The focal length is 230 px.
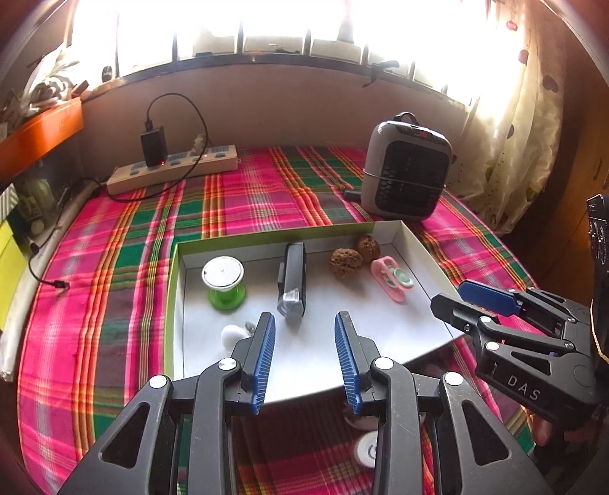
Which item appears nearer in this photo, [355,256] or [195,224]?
[355,256]

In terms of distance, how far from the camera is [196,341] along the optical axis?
0.16 m

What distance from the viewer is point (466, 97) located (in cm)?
47.0

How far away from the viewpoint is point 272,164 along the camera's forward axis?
408mm

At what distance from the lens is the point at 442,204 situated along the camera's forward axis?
15.10 inches

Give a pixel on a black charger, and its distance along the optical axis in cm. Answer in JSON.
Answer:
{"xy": [153, 146], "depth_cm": 31.0}

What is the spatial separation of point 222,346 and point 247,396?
10.9 centimetres

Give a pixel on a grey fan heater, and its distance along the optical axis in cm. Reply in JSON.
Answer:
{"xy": [405, 167], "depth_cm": 25.5}

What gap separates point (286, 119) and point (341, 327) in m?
0.48

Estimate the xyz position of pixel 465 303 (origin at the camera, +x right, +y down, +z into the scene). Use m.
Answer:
(0.106, 0.029, 0.127)

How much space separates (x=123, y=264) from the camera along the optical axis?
208 mm

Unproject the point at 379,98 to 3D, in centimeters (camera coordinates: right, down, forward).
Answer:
(18.2, -38.5, 44.7)

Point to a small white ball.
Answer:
[232, 335]

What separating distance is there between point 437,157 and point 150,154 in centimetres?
44.8

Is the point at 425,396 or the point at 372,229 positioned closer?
the point at 425,396

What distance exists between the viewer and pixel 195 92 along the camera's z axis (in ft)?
1.14

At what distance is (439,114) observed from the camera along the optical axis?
49.8 cm

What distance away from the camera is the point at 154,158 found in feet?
1.07

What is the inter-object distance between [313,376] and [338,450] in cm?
6.1

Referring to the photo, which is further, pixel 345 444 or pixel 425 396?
pixel 345 444
